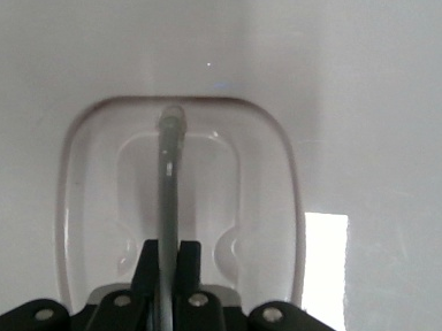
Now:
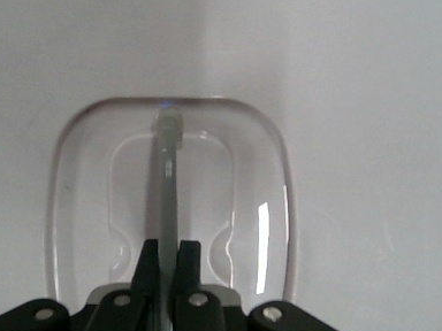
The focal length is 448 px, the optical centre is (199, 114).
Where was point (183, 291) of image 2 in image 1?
on the gripper
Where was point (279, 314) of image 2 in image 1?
on the gripper
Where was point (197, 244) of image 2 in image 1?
on the gripper
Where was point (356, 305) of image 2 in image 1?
hidden
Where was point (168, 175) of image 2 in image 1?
moved
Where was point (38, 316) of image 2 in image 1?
on the gripper
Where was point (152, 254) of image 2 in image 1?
on the gripper
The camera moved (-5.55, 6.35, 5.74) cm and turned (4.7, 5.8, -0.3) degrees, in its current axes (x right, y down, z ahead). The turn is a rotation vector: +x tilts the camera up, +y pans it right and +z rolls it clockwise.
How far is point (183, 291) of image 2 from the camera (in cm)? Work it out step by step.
Same point in image 1: it moves with the camera, so can't triangulate
Depth ≈ 12.6 cm
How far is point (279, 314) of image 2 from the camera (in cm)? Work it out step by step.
Same point in image 1: it moves with the camera, so can't triangulate
Depth ≈ 11.0 cm
